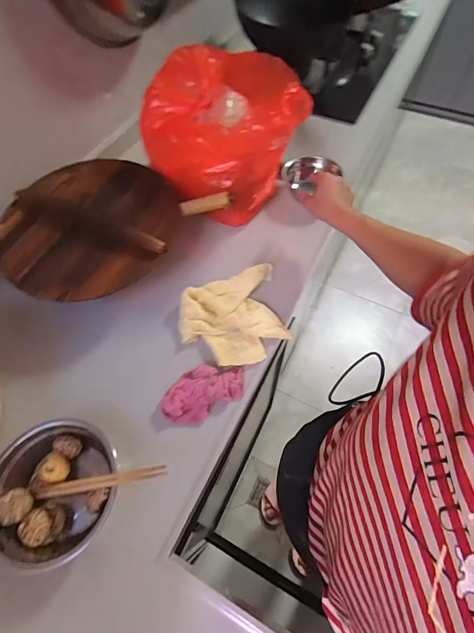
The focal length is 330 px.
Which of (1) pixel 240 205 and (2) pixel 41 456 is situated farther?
(1) pixel 240 205

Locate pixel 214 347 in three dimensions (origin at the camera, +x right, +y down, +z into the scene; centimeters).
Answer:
(-4.0, 5.4, 57.1)

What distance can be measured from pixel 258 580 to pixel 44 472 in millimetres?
837

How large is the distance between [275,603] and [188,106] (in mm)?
1261

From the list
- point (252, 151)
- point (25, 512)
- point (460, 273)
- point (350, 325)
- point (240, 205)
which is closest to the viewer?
point (460, 273)

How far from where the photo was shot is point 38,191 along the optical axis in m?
0.621

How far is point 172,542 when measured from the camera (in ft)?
1.486

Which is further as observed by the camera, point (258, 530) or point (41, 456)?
point (258, 530)

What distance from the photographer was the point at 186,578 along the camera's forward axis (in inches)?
16.79

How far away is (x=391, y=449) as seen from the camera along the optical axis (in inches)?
10.14

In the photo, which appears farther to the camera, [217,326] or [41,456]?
[217,326]

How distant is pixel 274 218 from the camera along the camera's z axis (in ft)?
2.416

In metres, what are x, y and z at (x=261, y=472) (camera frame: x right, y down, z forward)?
(0.091, 0.572, 1.207)

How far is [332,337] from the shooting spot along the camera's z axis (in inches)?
57.34

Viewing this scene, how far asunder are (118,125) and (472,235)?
173.0cm

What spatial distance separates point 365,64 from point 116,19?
0.842 metres

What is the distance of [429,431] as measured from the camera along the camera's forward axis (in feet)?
0.754

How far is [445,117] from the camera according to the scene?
1983 millimetres

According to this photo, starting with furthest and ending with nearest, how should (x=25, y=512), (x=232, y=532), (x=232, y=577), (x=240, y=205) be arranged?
(x=232, y=532) → (x=232, y=577) → (x=240, y=205) → (x=25, y=512)

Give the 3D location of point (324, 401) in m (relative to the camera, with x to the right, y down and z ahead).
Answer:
(0.355, 0.346, 1.330)

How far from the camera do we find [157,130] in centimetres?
60.8

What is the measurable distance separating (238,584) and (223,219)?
3.346ft

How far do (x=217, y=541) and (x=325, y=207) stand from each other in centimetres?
103.6
